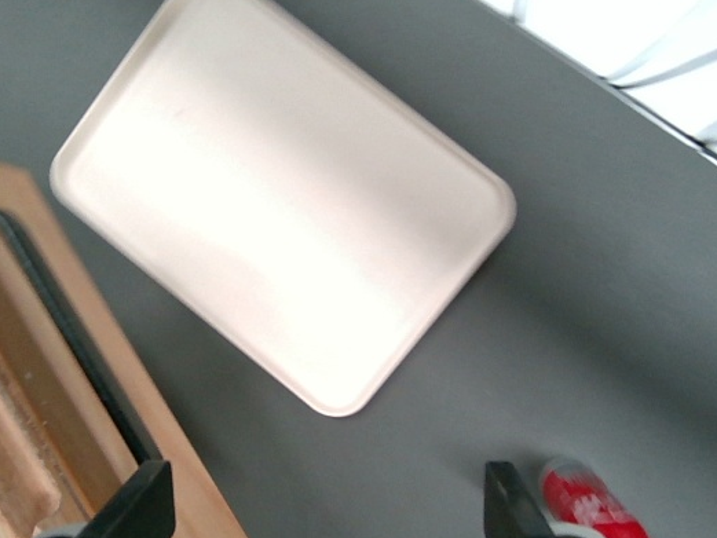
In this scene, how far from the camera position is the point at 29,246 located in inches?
9.87

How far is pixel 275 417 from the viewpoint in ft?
1.677

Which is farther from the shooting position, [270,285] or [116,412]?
[270,285]

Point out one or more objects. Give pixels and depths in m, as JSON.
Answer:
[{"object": "handle", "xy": [70, 326], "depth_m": 0.244}]

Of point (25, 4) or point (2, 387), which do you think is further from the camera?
point (25, 4)

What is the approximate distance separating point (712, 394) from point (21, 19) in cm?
76.5

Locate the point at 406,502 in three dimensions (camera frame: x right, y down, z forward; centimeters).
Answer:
(4.6, 22.5, 50.0)

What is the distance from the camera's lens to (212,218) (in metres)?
0.519

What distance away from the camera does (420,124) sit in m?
0.505

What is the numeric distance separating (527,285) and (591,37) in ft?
0.769

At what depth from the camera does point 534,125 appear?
0.499 meters

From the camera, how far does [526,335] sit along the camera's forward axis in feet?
1.623

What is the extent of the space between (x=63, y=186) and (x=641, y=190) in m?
0.558

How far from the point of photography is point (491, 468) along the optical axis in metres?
0.132

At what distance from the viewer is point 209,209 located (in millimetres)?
519

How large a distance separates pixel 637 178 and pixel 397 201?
22.3 cm

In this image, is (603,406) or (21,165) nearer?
(603,406)

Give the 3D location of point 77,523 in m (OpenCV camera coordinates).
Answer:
(-0.123, 0.112, 0.226)
